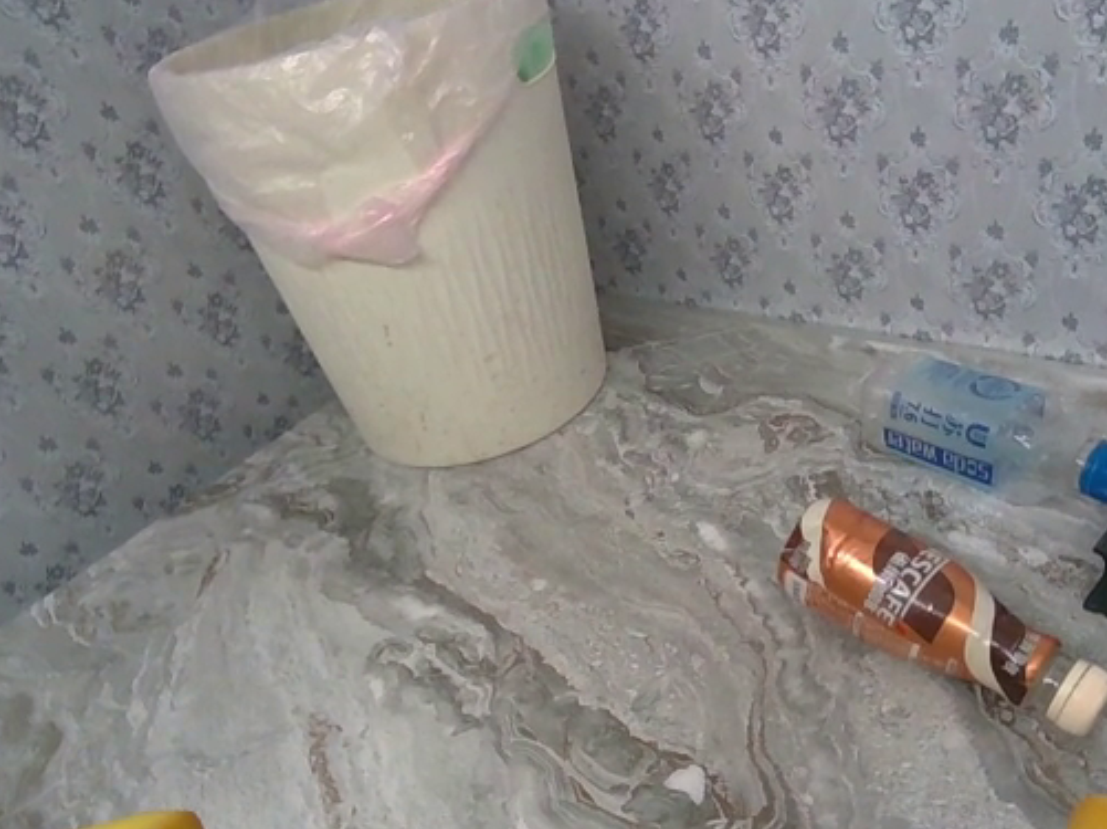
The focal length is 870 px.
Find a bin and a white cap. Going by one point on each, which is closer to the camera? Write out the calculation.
Bin: pixel (376, 131), depth ≈ 49.9 cm
White cap: pixel (1090, 686), depth ≈ 37.6 cm
Depths: 37.6 < 49.9
Closer: white cap
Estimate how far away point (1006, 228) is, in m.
0.616
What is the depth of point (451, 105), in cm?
50.7
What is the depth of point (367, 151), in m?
0.505
